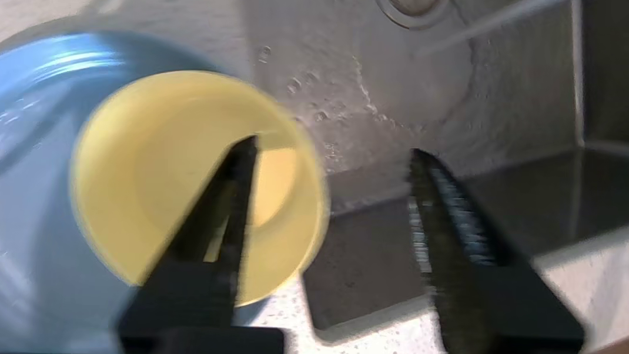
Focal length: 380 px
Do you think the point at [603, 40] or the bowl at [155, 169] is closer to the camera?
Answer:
The bowl at [155, 169], it seems.
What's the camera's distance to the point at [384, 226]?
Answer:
It's roughly 44.8 centimeters from the lens.
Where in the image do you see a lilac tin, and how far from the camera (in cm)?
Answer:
I can't find the lilac tin in this picture.
